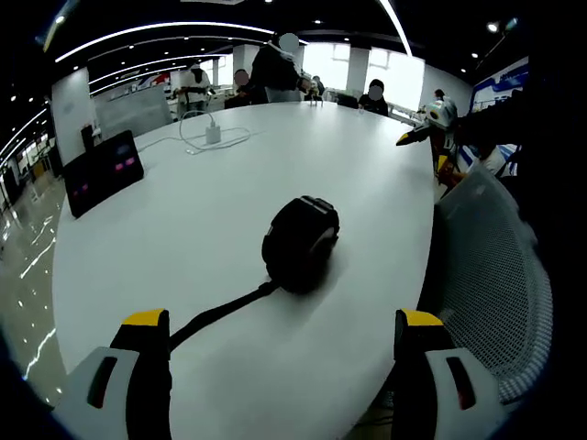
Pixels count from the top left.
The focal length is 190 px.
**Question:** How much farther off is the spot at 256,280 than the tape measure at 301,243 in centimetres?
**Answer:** About 4.8 cm.

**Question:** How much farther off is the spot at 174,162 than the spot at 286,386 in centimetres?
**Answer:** About 31.4 cm.

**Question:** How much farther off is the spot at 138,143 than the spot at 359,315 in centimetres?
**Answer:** About 43.5 cm.

